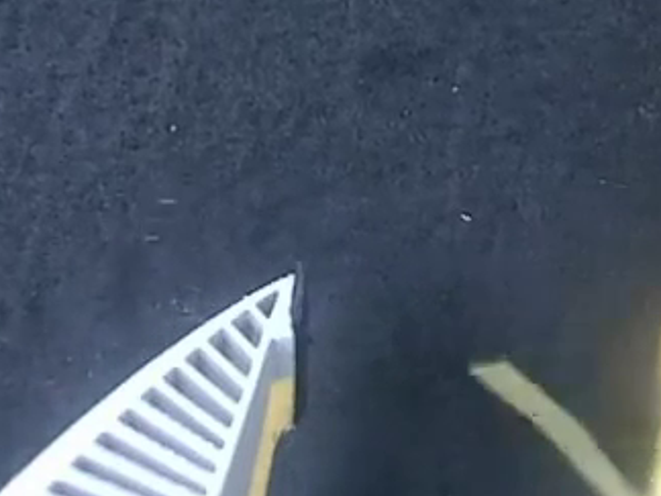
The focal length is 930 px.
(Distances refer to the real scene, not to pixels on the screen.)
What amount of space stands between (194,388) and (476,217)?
0.216 feet

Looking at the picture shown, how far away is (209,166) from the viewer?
0.158 m

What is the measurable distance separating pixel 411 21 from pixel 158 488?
3.91 inches

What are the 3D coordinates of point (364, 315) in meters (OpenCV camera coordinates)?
(0.006, 0.011, 0.153)

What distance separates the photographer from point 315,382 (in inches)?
5.95

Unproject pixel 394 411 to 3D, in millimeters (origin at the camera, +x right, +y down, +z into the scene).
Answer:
(10, 26, 150)

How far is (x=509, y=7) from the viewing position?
16.5cm

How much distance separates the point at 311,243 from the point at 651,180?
61 mm

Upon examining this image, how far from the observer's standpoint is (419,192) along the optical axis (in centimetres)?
15.8

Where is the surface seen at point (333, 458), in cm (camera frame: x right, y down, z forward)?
(0.1, 3.3, 14.9)

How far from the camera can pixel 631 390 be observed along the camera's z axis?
151 mm

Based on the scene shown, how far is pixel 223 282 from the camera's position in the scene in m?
0.154

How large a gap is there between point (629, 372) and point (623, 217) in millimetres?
26

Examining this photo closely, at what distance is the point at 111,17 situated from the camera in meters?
0.164

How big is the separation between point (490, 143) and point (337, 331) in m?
0.042

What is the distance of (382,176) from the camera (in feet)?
0.519

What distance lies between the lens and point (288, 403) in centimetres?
11.9

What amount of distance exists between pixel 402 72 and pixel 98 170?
5.4cm
